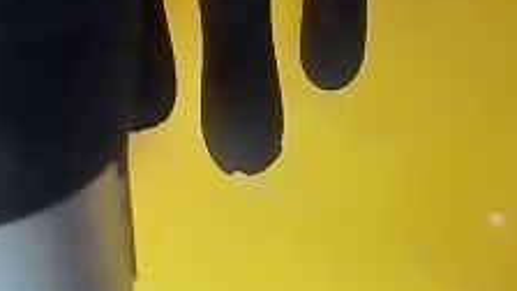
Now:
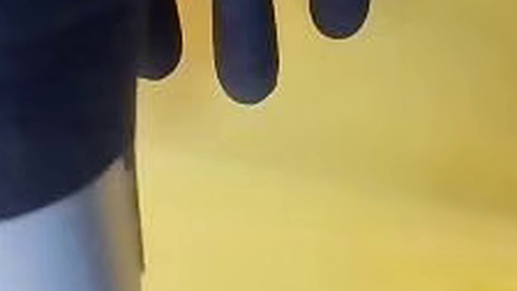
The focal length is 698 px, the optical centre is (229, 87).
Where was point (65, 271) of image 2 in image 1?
on the gripper
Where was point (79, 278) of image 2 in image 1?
on the gripper
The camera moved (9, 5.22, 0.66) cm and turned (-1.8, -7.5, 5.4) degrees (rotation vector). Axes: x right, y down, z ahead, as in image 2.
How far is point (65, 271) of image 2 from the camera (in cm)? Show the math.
Match in image 1: it moves with the camera, so can't triangulate
Depth by eye ≈ 6.4 cm
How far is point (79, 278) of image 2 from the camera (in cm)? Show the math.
Match in image 1: it moves with the camera, so can't triangulate
Depth by eye ≈ 6.5 cm
